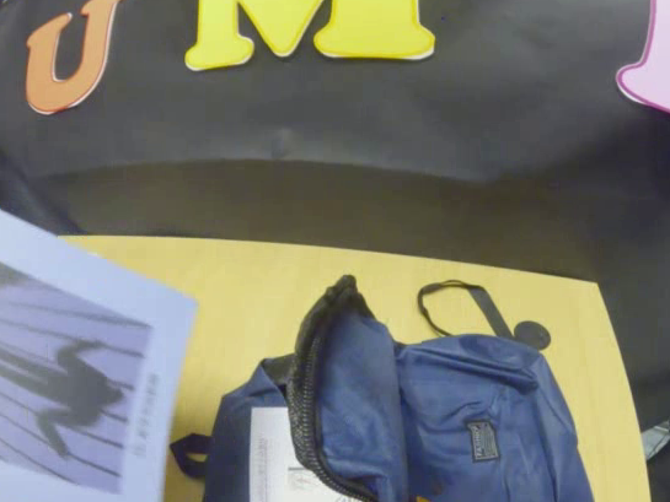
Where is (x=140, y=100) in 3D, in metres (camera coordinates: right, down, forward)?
(-0.336, -0.324, 0.602)

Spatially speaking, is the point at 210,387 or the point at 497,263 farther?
the point at 497,263

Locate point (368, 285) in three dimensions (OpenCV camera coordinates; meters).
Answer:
(0.052, 0.060, 0.633)

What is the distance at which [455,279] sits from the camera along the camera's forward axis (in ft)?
2.08

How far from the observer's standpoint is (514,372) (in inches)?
15.67

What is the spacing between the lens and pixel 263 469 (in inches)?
13.09

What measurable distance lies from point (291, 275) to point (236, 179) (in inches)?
8.07

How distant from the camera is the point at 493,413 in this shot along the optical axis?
0.37m

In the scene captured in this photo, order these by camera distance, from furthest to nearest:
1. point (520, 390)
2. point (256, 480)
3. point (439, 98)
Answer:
point (439, 98)
point (520, 390)
point (256, 480)

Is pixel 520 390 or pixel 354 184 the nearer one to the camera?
pixel 520 390

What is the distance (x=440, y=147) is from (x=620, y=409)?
46.4 centimetres

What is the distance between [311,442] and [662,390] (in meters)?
0.87

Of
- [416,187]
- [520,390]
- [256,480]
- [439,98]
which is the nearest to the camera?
[256,480]

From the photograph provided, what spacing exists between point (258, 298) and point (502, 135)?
0.43 metres

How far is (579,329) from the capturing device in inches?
20.99

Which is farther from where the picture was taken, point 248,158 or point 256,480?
point 248,158

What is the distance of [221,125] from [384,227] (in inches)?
12.51

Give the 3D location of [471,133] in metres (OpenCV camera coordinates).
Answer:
(0.162, -0.181, 0.482)

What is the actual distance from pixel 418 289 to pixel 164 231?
53.9 cm

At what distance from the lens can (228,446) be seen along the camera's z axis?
365 millimetres

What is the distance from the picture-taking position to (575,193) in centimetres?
48.6

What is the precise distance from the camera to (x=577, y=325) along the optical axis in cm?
53.9

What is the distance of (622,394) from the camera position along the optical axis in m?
0.42
